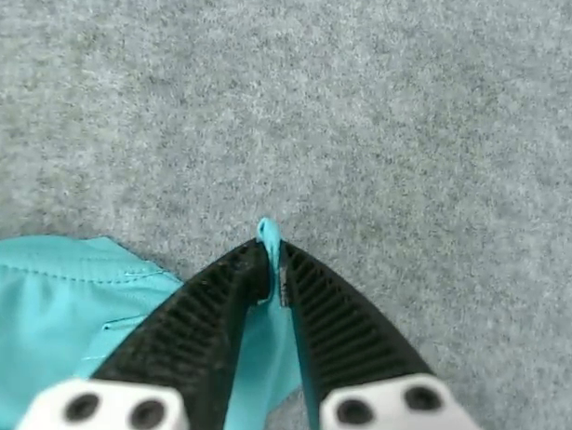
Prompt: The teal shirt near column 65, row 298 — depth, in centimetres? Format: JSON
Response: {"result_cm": 15.1}

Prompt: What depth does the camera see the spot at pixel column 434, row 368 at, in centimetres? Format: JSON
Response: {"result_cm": 19.5}

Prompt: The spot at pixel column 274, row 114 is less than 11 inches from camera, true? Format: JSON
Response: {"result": true}

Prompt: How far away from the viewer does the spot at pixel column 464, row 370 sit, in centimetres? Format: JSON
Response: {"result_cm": 19.9}

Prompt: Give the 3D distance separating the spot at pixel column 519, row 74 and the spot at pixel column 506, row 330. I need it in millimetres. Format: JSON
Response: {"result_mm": 133}

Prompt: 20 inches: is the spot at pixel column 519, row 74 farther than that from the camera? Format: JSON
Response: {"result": false}

